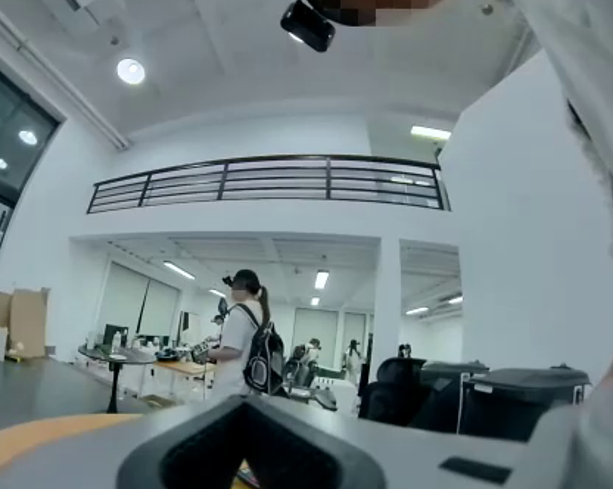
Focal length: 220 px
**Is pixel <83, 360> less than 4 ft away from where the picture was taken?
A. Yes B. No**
B

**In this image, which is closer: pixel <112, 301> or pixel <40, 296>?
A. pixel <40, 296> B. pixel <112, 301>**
A

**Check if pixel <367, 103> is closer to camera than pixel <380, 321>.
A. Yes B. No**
B

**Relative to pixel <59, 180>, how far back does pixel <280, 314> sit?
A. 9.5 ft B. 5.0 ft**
A

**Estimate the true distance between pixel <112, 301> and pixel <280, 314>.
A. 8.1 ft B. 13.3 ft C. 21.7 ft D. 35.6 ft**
B

